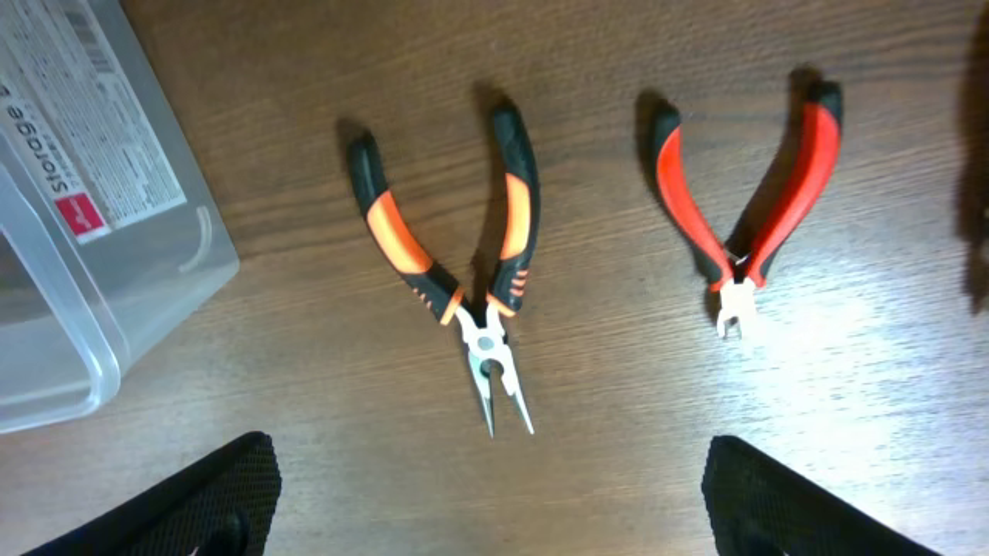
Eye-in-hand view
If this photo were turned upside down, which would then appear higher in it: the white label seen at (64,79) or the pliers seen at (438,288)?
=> The pliers.
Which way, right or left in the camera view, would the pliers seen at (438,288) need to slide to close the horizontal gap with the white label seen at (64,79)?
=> Left.
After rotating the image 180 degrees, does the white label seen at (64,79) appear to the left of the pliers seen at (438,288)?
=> No.
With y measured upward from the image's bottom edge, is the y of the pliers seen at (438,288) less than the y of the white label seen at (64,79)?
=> Yes.
